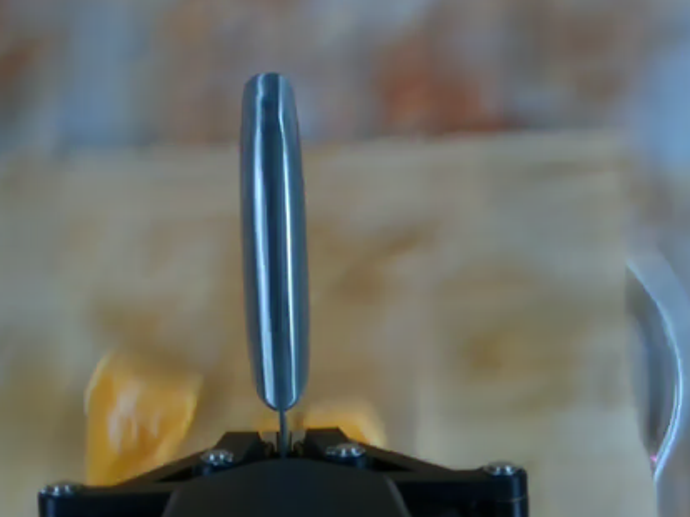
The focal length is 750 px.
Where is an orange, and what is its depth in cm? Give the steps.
Location: (140, 397)
Edges: (85, 412), (184, 437)
Size in the image = sqrt((184 - 85)^2 + (437 - 412)^2) = 102 px
True size: about 4.8 cm
Depth = focal length * true size / size in the image = 750 * 4.8 / 102 = 35.3 cm
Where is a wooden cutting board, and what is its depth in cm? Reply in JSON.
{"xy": [470, 329], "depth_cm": 37.8}
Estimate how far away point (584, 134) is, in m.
0.405
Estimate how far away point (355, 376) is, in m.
0.374
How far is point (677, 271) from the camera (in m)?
0.400
